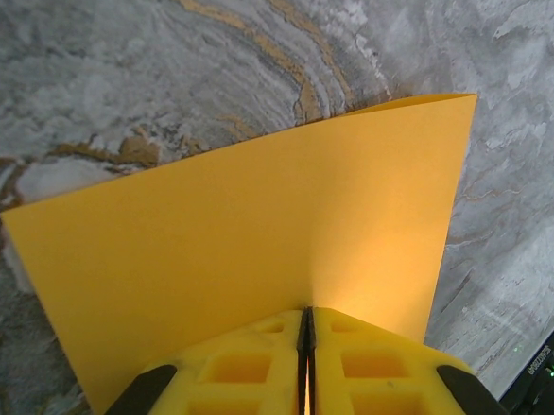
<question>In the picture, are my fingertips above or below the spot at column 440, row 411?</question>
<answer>The fingertips appear above the spot at column 440, row 411 in the picture.</answer>
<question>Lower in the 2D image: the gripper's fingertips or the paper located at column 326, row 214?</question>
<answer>In the 2D image, the gripper's fingertips appear lower than the paper located at column 326, row 214.</answer>
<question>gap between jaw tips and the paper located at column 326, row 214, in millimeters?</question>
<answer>32 millimeters in a straight line.</answer>
